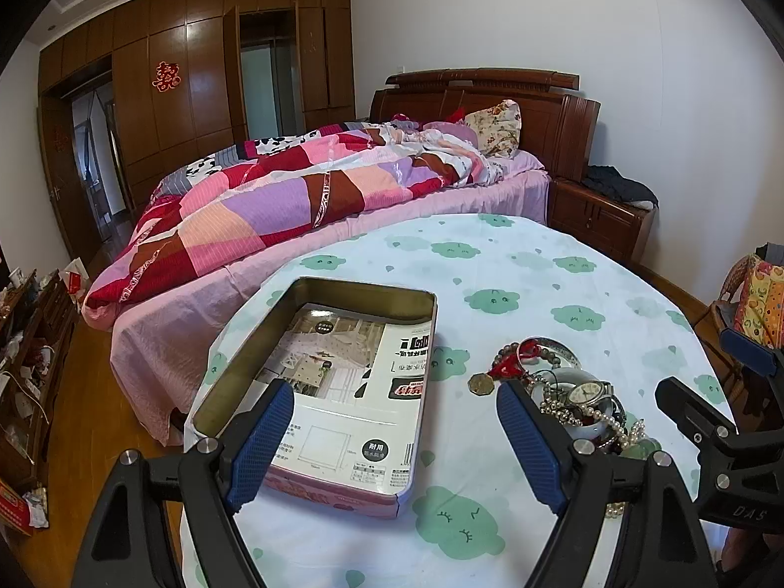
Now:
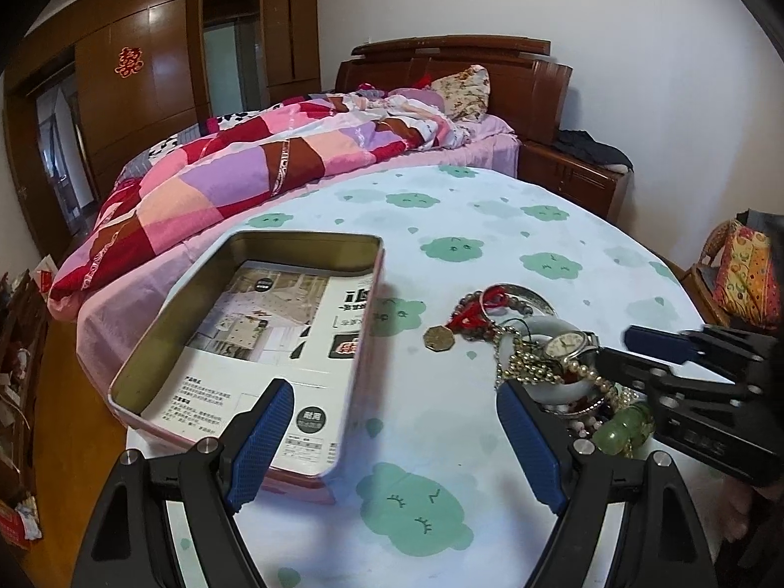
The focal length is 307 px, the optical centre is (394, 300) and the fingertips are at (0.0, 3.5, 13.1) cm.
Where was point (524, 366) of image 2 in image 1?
[551, 411]
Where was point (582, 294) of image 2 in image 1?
[604, 344]
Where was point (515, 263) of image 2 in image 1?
[546, 316]
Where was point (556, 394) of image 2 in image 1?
[576, 434]
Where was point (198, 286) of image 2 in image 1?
[267, 327]
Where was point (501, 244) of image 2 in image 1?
[535, 297]
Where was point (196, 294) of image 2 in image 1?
[265, 333]
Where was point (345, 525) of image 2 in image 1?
[403, 536]
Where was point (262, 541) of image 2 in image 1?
[331, 549]
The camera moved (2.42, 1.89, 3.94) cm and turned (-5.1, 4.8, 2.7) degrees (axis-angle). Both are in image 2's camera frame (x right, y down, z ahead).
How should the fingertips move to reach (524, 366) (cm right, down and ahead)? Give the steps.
In image 1: (551, 411)
Lens distortion: too large to triangulate
Depth by eye ≈ 16.6 cm
Right of the camera ≈ 7.7 cm
Down from the camera ≈ 3.9 cm
From the fingertips = (right, down, depth) - fingertips = (7.7, 3.9, 16.6) - (0.0, 3.5, 13.1) = (7.7, 0.4, 3.5) cm
If I closed now, would that point be between the fingertips? no
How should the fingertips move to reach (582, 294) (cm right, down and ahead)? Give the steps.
In image 1: (604, 344)
Lens distortion: too large to triangulate
Depth by eye ≈ 25.7 cm
Right of the camera ≈ 18.3 cm
Down from the camera ≈ -0.6 cm
From the fingertips = (right, down, depth) - fingertips = (18.3, -0.6, 25.7) - (0.0, 3.5, 13.1) = (18.3, -4.1, 12.6) cm
If I closed now, would that point be between the fingertips? no
